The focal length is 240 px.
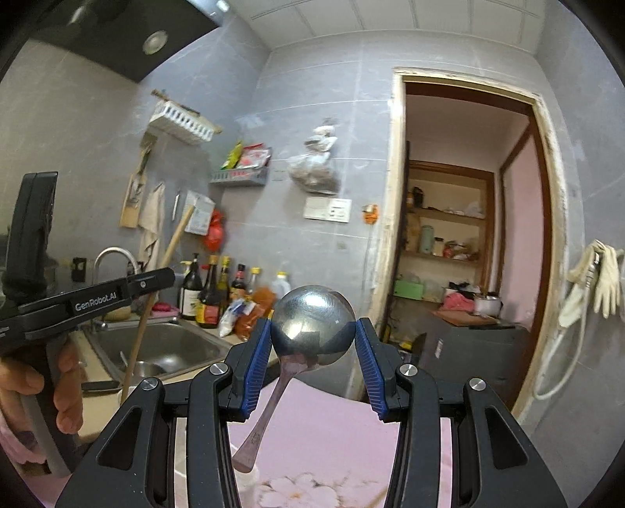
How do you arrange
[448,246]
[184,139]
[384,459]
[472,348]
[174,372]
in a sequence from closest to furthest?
[384,459] → [174,372] → [184,139] → [472,348] → [448,246]

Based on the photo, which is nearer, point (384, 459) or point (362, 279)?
point (384, 459)

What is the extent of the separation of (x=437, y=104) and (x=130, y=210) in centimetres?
203.6

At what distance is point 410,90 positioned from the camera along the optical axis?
2.806 feet

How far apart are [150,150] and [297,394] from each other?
0.920 meters

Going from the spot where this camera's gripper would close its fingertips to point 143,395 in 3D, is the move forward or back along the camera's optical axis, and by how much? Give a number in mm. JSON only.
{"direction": "back", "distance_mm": 74}

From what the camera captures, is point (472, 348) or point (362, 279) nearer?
point (362, 279)

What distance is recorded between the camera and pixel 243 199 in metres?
1.031

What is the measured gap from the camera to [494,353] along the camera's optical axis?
34.26 inches

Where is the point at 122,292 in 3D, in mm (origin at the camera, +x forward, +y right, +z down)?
(118, -119, 20)

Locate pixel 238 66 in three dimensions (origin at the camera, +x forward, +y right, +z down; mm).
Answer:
(917, -378, -1027)

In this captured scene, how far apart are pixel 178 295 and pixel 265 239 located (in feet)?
1.459

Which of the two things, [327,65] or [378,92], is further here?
[327,65]

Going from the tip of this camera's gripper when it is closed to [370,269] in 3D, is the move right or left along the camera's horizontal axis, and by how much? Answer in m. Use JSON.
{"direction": "right", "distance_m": 0.205}

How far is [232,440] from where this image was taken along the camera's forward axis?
0.299 metres

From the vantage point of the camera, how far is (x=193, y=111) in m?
0.785

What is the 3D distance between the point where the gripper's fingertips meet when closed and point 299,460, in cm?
31.8

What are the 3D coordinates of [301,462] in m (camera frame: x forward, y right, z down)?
(0.278, -0.013, 0.316)

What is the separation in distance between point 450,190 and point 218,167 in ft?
6.361

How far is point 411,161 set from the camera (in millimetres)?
1904

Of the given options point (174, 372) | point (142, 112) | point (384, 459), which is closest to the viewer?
point (384, 459)

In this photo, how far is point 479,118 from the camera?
50.28 inches

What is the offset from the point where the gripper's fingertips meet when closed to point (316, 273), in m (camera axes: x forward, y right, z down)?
(0.741, 0.021, 0.009)

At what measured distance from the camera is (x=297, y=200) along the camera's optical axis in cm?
91.9

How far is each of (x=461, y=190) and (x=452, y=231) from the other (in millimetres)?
407

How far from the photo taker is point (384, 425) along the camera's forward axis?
15.31 inches

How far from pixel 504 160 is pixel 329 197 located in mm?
1701
